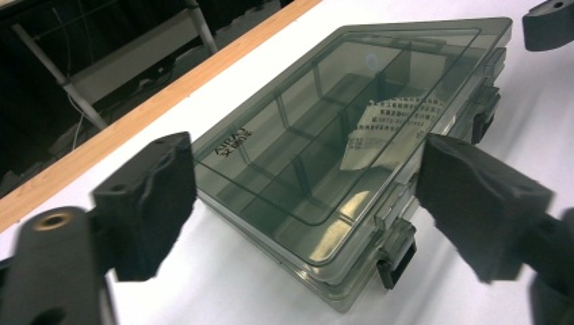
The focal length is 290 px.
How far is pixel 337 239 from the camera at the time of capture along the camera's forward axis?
0.579ft

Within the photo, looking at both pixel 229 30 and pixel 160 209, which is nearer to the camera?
pixel 160 209

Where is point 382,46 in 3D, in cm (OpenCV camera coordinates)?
(8.0, -9.7, 24.6)

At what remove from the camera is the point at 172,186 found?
8.6cm

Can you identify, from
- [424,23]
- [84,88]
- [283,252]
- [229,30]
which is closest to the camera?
[283,252]

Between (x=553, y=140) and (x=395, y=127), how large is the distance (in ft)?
0.336

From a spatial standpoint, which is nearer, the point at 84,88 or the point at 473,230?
the point at 473,230

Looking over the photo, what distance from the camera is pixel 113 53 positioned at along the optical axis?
57.13 inches

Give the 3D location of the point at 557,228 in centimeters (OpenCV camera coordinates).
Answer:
(6.1, 1.5, 6.6)

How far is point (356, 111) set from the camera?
0.667 feet

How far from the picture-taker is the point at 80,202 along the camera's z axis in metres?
0.260

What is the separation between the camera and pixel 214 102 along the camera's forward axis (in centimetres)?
32.3

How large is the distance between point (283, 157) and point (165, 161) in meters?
0.155

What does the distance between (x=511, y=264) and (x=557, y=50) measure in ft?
0.903

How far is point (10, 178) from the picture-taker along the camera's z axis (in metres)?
1.551

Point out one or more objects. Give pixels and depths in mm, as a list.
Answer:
- box [318,155]: 194 mm
- printed paper slip [389,125]: 188 mm

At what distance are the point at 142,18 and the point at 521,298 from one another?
1950 millimetres

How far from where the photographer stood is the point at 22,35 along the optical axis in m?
1.111
